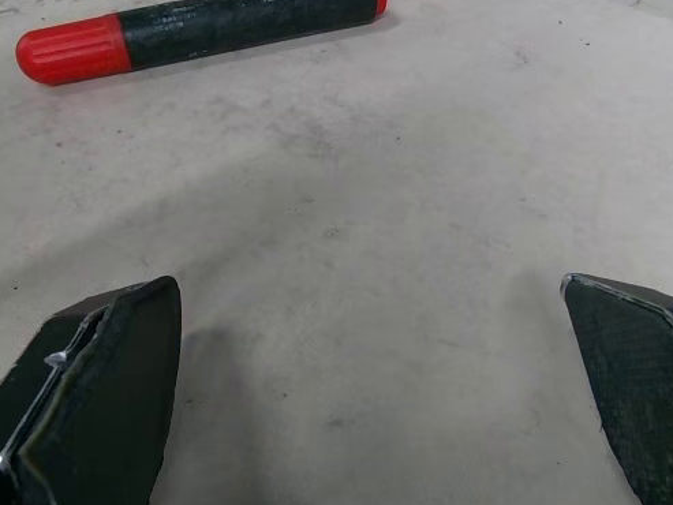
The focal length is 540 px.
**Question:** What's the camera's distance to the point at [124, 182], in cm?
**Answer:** around 13.1 centimetres

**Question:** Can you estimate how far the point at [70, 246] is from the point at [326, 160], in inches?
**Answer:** around 2.5 inches

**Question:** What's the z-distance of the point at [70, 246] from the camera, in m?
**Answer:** around 0.117 metres

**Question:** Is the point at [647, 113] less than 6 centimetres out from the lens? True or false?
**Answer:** false

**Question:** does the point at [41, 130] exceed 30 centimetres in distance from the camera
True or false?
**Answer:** false

